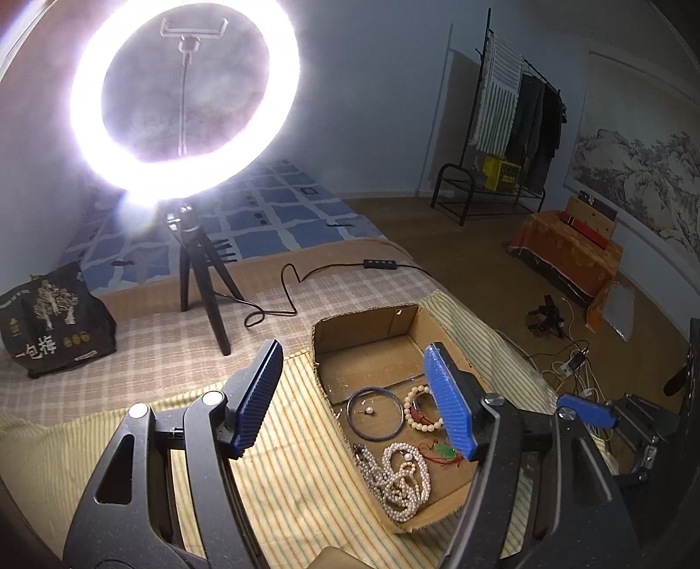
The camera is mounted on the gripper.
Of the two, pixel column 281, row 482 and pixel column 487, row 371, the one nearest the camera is pixel column 281, row 482.
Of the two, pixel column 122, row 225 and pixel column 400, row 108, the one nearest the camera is pixel column 122, row 225.
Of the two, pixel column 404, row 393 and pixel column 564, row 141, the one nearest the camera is pixel column 404, row 393.
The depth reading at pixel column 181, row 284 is 13.9 inches.
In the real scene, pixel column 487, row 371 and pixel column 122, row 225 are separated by 39.7 inches, point to point.
